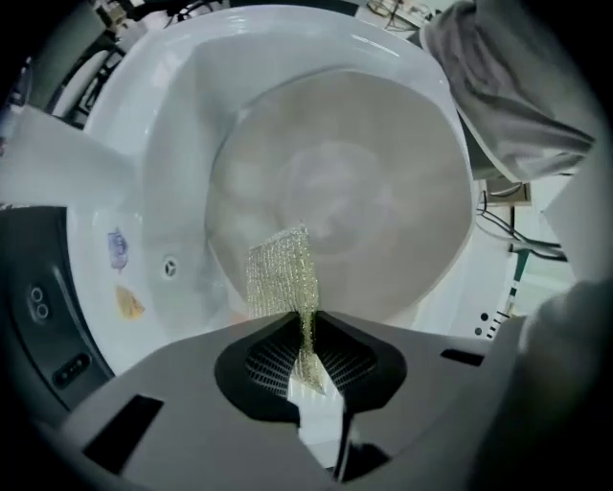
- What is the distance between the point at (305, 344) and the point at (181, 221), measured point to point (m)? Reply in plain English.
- The segment joining the point at (305, 344) and the point at (181, 221) has a length of 0.189 metres.
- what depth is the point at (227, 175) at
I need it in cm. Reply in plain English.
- The z-distance from the camera to the point at (227, 175) is 20.5 centimetres.
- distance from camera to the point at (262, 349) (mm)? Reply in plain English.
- From the lens, the point at (262, 349) is about 62 millimetres away.
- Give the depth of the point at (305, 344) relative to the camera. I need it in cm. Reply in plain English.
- In camera coordinates, the point at (305, 344) has a depth of 9.8 centimetres.
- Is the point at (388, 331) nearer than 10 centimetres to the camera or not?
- yes
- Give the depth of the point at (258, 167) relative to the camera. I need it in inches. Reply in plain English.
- The point at (258, 167) is at a depth of 8.9 inches.
